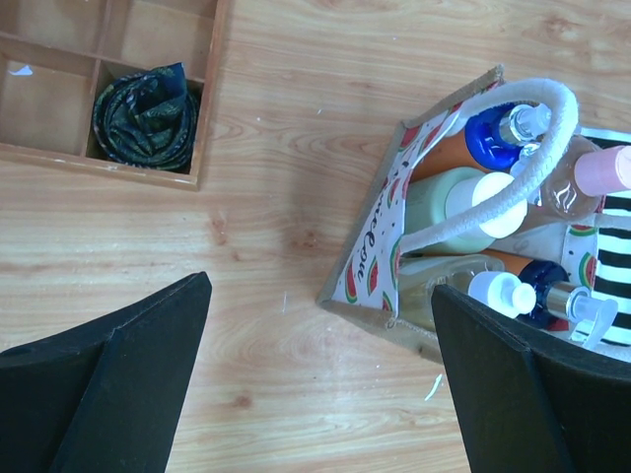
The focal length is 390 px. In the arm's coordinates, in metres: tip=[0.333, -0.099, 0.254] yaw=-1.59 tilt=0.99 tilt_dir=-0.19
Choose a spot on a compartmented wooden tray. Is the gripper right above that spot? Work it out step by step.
Compartmented wooden tray: pixel (64, 48)
Where the gripper would land: (260, 279)
Gap right in the image ≈ -0.166 m
Gap up in the image ≈ 0.179 m
Image right, in the arm's axes = (cos(yaw), sin(yaw)) = (cos(-1.59), sin(-1.59)) = (-0.019, -1.000)
Image up, in the arm's axes = (-sin(yaw), cos(yaw)) = (1.000, -0.019)
Move = gap right × image right + gap up × image up = -0.166 × (-0.019, -1.000) + 0.179 × (1.000, -0.019) = (0.182, 0.163) m
Goal = tip + move = (0.333, -0.099) + (0.182, 0.163) = (0.515, 0.064) m
Length of the move = √(0.182² + 0.163²) = 0.244 m
Lined up (within 0.02 m)? 0.244 ≥ 0.02, so no
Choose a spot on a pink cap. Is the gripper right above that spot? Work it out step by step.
Pink cap: pixel (601, 171)
Where the gripper would land: (260, 279)
Gap right in the image ≈ 0.202 m
Gap up in the image ≈ 0.077 m
Image right, in the arm's axes = (cos(yaw), sin(yaw)) = (cos(-1.59), sin(-1.59)) = (-0.019, -1.000)
Image up, in the arm's axes = (-sin(yaw), cos(yaw)) = (1.000, -0.019)
Move = gap right × image right + gap up × image up = 0.202 × (-0.019, -1.000) + 0.077 × (1.000, -0.019) = (0.073, -0.203) m
Goal = tip + move = (0.333, -0.099) + (0.073, -0.203) = (0.406, -0.302) m
Length of the move = √(0.073² + (-0.203)²) = 0.216 m
Lined up (within 0.02 m)? 0.216 ≥ 0.02, so no
